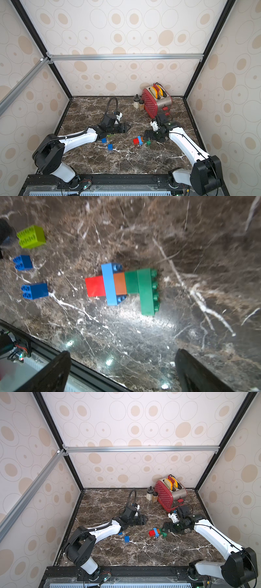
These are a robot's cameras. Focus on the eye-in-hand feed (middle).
1. Horizontal and vertical move so the jaws point at the lego build located at column 120, row 284? Give it in centimeters. Digits only. Positive means left and up.
[+0.6, +2.3]
2. The lego build located at column 120, row 284: how far in front of the fingers, along the direction the hand points? Give it in centimeters. Digits only.
9.7
